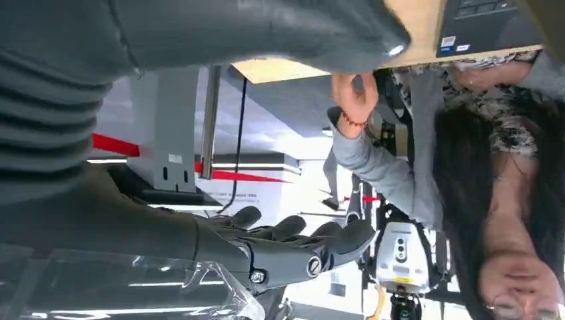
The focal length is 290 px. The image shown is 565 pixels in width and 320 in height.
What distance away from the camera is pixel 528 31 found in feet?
1.33

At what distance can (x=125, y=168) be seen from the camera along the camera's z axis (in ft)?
3.48

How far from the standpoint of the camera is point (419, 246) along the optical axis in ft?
5.36

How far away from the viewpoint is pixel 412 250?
1.63m

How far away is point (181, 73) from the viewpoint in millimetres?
1168
